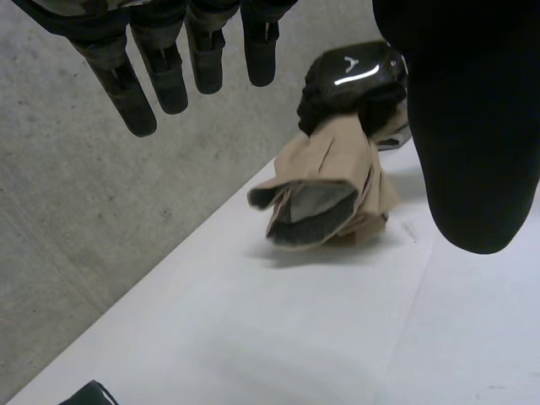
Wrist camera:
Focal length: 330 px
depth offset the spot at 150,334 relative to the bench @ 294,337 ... 13.4 cm.
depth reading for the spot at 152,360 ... 42.8 cm.
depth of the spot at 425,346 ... 27.6 cm.
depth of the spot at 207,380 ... 35.5 cm.
